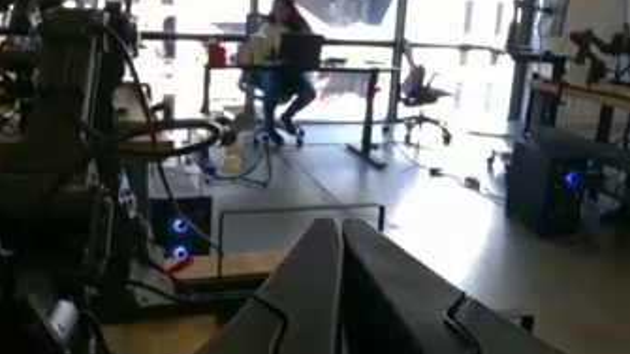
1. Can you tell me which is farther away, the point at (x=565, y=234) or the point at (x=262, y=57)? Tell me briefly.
the point at (x=262, y=57)
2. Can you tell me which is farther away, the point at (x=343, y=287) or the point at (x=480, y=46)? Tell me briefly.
the point at (x=480, y=46)
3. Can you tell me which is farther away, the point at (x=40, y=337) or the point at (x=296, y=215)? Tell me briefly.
the point at (x=296, y=215)
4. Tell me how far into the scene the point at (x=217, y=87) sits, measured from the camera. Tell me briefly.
Maybe 4.51 m.
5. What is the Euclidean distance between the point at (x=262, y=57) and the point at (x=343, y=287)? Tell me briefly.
~4.42 m
